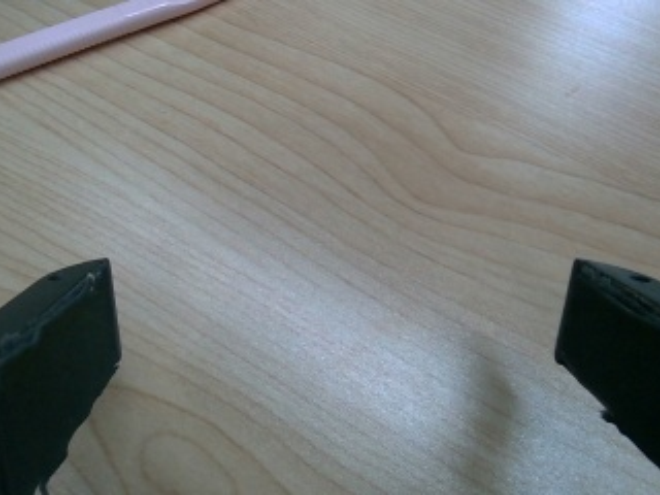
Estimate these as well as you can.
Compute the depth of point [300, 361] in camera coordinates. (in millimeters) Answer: 114 millimeters.
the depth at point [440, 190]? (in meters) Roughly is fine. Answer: 0.14 meters.
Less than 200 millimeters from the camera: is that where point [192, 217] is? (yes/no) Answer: Yes.
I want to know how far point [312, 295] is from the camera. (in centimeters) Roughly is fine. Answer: 12 centimeters.
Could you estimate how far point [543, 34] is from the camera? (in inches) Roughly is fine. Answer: 7 inches.
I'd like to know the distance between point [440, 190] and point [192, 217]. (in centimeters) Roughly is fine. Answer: 8 centimeters.
